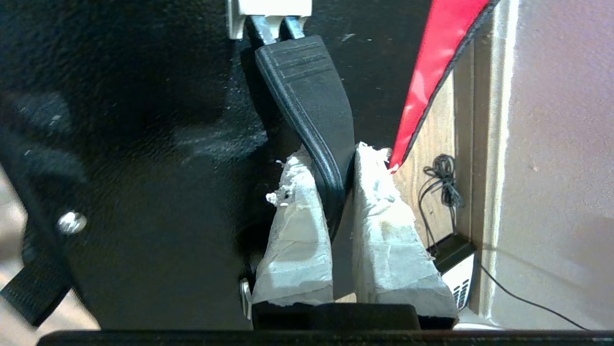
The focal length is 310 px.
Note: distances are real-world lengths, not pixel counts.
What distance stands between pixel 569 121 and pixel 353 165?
34.6 cm

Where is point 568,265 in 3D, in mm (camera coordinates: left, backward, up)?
(-353, -420, -122)

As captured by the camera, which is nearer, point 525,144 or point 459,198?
point 525,144

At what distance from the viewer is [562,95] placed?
33.0 centimetres

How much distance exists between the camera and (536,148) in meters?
0.382

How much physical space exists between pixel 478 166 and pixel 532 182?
0.242ft

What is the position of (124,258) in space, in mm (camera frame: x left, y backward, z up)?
(112, -188, -51)

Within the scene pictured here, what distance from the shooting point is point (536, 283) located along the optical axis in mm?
483

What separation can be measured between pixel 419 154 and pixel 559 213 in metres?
0.192

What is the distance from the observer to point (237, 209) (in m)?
0.204

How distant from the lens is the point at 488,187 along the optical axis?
47.2 cm

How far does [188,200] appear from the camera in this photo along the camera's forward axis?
0.189 meters

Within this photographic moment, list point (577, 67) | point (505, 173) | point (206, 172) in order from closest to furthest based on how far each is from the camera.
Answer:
point (206, 172)
point (577, 67)
point (505, 173)

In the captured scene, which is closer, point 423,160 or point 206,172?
point 206,172

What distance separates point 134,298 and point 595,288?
1.742ft

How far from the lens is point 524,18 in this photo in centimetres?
32.6

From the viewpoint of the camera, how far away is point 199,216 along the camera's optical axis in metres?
0.196

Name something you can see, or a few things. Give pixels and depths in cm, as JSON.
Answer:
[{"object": "black case", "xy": [144, 168], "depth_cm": 17.2}]
